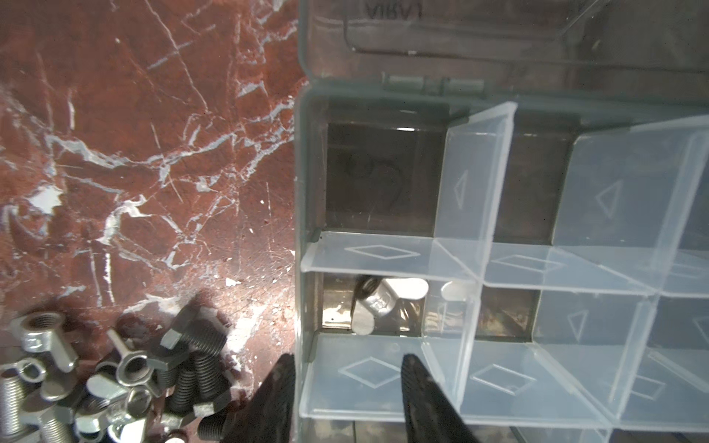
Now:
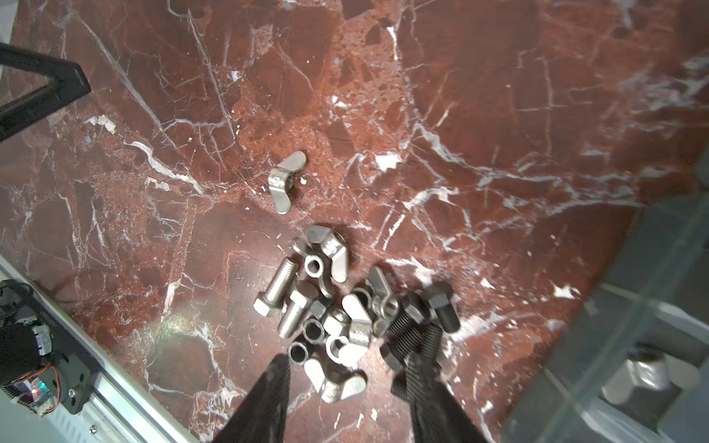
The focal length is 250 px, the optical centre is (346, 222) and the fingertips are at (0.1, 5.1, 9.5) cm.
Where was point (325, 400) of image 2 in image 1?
out of view
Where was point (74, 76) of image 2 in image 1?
out of view
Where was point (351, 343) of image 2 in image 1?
[124, 425]
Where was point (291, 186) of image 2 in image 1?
out of view
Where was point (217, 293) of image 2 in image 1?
out of view
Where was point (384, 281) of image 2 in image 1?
[118, 343]
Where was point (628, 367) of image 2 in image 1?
[360, 306]
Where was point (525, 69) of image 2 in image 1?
[123, 10]
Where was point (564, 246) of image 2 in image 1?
[277, 207]
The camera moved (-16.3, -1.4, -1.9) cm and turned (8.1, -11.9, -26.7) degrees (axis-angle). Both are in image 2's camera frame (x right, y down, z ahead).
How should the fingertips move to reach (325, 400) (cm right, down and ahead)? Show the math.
Match in image 1: out of view, so can't triangulate
Depth ≈ 21.2 cm
Right of the camera ≈ -1.7 cm
Down from the camera ≈ 14.1 cm
From the fingertips = (right, down, depth) - fingertips = (-1.7, 14.1, 21.2) - (0.1, 5.1, 9.5) = (-1.8, 9.0, 11.7) cm
If I closed now, would that point be between the fingertips? no
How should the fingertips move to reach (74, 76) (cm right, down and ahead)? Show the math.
Match in image 1: out of view, so can't triangulate
Depth ≈ 14.6 cm
Right of the camera ≈ -16.0 cm
Down from the camera ≈ -8.0 cm
From the fingertips = (right, down, depth) - fingertips = (-16.0, -8.0, 14.6) - (0.1, 5.1, 9.5) = (-16.1, -13.1, 5.1) cm
If I closed now, would that point be between the fingertips? no
